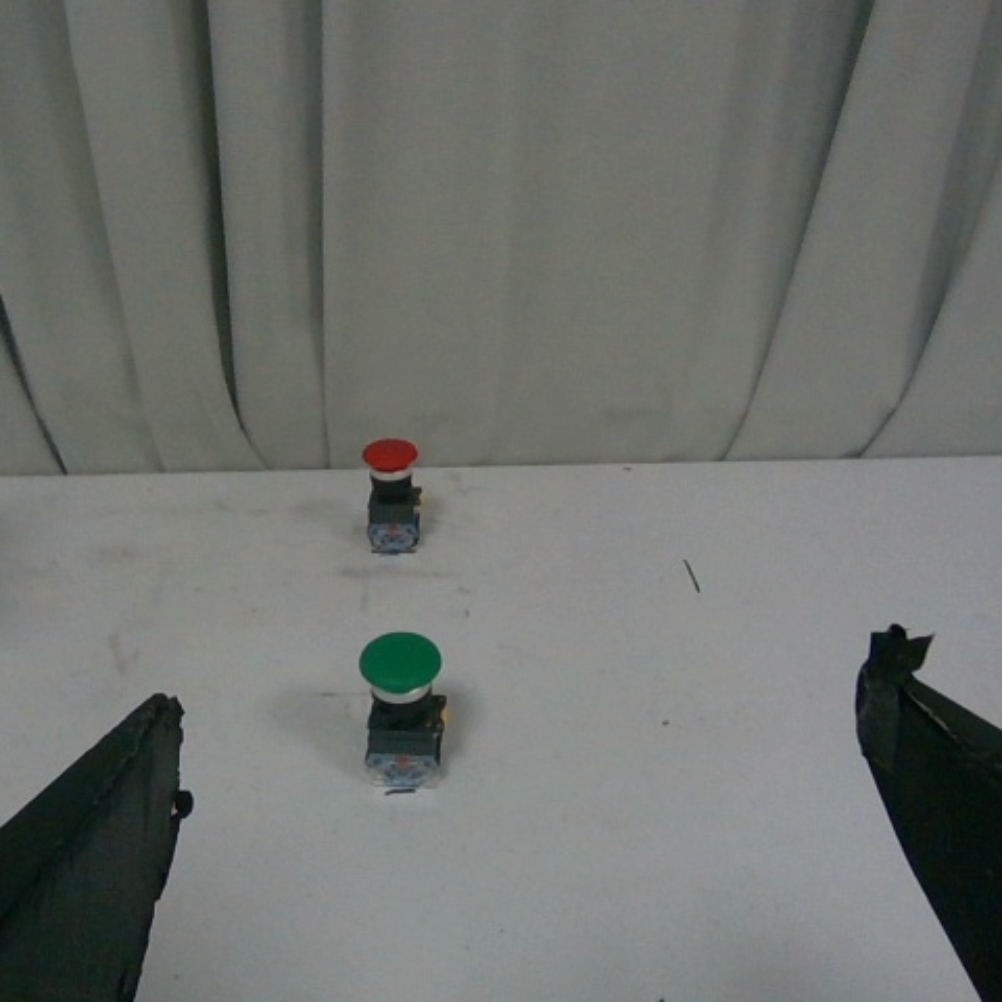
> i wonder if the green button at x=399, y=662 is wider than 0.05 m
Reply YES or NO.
NO
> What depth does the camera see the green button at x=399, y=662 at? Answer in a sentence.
The camera sees the green button at x=399, y=662 at a depth of 37.8 cm.
